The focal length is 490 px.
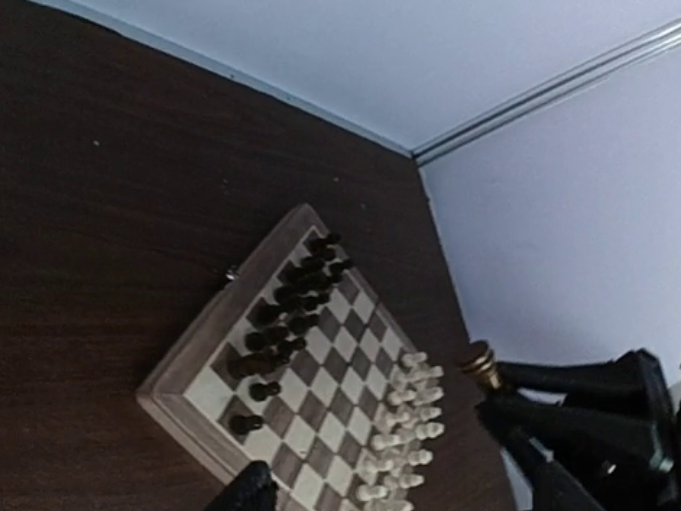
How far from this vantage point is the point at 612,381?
192mm

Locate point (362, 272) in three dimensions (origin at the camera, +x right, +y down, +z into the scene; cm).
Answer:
(2.8, 2.2, 61.8)

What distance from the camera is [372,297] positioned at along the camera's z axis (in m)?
0.564

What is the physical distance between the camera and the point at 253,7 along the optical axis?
1.589 feet

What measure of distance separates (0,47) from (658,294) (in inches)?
35.14

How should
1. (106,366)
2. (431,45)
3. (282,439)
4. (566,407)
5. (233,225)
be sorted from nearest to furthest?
1. (566,407)
2. (106,366)
3. (282,439)
4. (233,225)
5. (431,45)

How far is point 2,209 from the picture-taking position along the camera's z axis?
0.292m

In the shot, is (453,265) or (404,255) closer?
(404,255)

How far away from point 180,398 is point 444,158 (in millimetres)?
727

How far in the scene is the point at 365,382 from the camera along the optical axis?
49.6 centimetres

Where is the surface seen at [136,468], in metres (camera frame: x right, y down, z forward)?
(-0.148, 0.150, 0.306)

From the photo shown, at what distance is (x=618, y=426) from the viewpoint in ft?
0.564

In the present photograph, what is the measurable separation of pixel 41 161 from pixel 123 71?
140 millimetres

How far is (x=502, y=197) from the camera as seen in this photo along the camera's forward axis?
84.0 cm

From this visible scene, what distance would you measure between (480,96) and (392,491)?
63.4cm

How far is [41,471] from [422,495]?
430 mm

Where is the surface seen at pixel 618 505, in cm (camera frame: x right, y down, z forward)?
(12.4, 11.8, 17.9)

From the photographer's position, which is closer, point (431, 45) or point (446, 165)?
point (431, 45)

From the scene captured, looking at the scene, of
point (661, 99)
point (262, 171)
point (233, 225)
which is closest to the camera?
point (233, 225)

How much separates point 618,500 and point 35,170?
0.425 m

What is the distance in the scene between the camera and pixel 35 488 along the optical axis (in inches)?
9.65

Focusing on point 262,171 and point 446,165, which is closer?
point 262,171

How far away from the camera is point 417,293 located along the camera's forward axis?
70.6 cm
